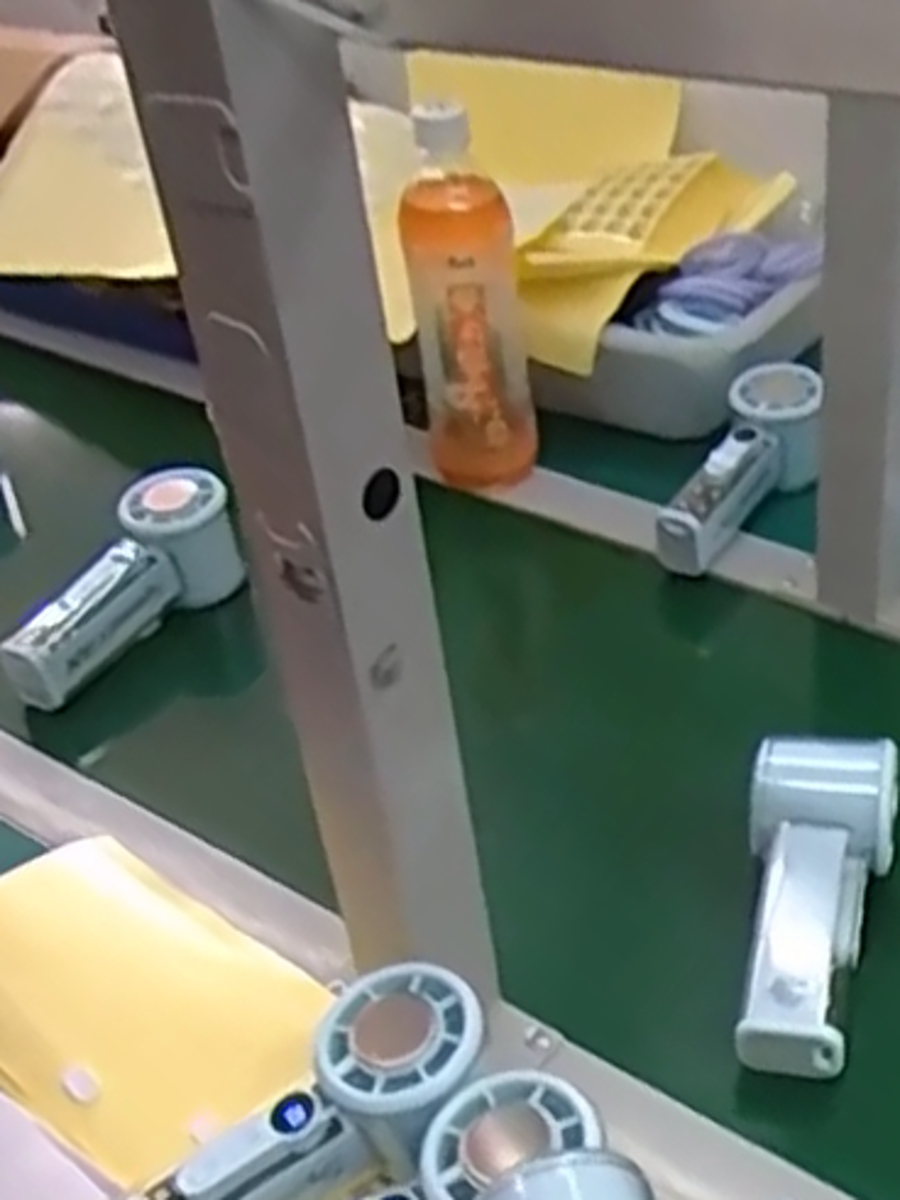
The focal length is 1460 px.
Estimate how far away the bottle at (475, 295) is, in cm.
83.0
